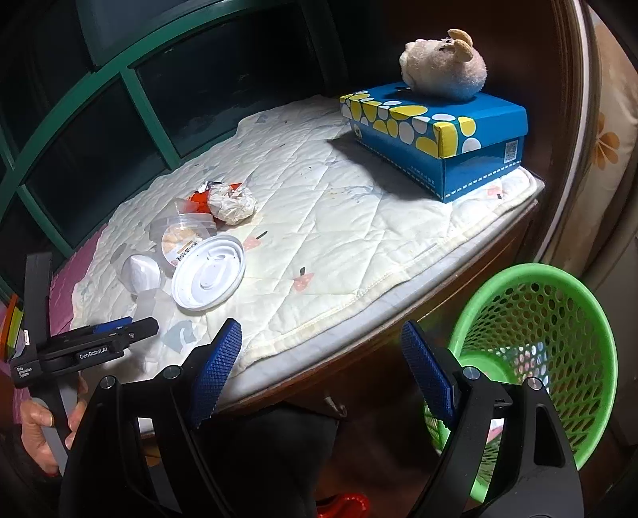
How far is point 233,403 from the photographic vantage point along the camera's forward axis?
0.172 m

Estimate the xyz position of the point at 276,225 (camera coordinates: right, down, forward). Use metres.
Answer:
(-0.052, -0.038, 0.284)

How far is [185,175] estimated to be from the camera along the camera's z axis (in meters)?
0.554

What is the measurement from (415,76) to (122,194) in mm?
911

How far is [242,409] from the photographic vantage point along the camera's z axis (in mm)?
182

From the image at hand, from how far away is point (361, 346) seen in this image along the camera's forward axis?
191 mm

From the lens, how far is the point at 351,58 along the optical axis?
0.611 m

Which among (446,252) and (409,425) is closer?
(446,252)

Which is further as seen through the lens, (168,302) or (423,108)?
(168,302)

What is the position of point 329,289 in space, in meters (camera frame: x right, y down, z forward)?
(0.007, 0.026, 0.203)

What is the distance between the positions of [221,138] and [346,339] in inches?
29.60

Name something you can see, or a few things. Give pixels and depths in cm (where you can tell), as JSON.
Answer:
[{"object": "bin", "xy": [558, 319]}, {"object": "paper wad", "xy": [233, 205], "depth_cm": 27.8}]

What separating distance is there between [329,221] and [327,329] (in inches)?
4.73

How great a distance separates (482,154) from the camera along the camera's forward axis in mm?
197

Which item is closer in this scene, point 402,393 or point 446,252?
point 446,252

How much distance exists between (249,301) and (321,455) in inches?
10.38

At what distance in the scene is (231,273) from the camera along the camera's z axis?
0.248 meters

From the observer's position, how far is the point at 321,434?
12.63 inches
